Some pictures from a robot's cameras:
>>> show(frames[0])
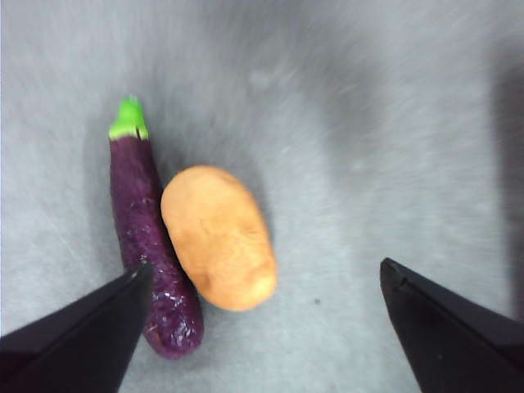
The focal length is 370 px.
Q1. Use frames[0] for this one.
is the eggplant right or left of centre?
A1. Left

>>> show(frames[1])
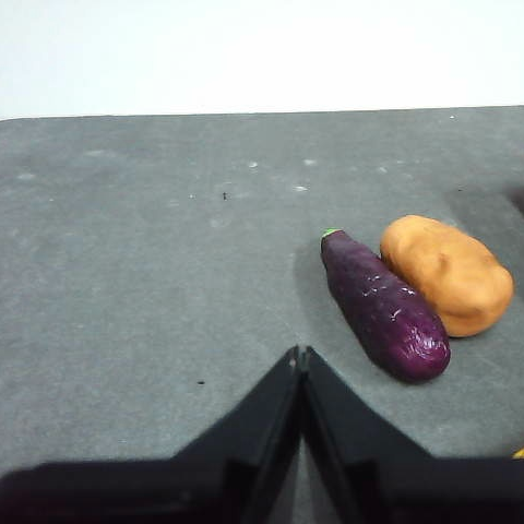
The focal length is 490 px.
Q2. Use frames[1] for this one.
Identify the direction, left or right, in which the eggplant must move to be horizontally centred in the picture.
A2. Left

